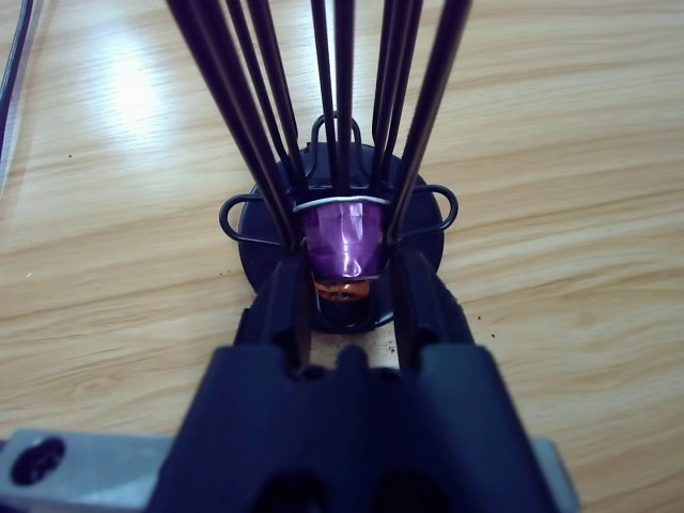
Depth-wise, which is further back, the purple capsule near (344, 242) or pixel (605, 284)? Pixel (605, 284).
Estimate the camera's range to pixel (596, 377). 6 inches.
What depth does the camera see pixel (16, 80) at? 8 inches.
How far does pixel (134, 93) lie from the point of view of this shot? 8 inches.
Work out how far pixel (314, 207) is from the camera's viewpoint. 4 inches.
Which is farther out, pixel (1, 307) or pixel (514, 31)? Pixel (514, 31).
